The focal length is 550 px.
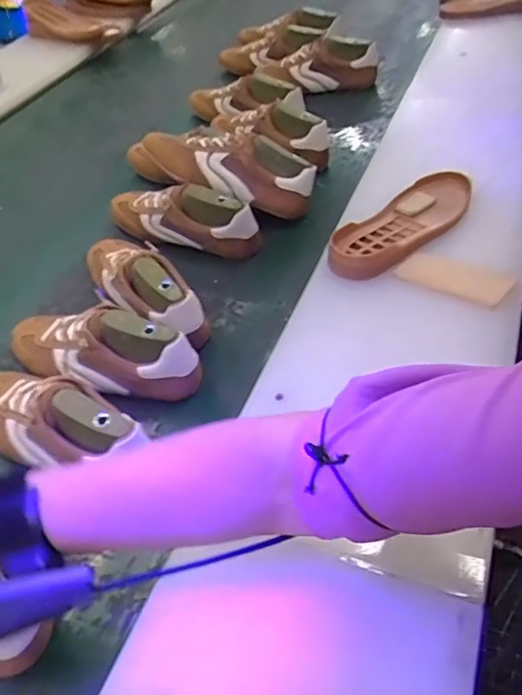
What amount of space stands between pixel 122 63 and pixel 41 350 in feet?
3.541

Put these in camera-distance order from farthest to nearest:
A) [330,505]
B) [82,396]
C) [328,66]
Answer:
[328,66] → [82,396] → [330,505]

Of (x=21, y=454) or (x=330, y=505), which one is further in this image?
(x=21, y=454)

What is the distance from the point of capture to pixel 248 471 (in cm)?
35.5

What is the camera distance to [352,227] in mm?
724

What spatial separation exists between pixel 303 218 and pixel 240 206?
0.138 m

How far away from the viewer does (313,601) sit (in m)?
0.418

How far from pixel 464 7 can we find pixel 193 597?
4.503 feet

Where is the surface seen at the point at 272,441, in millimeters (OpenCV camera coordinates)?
(8, 62, 367)

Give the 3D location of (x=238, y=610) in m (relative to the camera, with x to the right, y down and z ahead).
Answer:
(-0.017, 0.201, 0.421)

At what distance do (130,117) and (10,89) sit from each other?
1.191ft

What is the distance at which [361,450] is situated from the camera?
0.314m

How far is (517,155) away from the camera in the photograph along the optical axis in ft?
3.985

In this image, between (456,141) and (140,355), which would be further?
(456,141)

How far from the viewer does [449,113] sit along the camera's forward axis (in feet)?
3.629

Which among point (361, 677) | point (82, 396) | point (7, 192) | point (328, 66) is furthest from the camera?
point (328, 66)

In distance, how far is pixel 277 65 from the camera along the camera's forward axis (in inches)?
49.53

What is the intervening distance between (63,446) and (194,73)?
3.376 ft

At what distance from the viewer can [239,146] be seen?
32.83 inches

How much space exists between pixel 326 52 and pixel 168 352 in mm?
878

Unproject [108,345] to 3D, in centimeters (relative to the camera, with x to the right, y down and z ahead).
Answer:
(-17.4, -0.2, 63.1)

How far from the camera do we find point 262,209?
2.798 feet

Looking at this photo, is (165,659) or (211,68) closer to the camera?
(165,659)
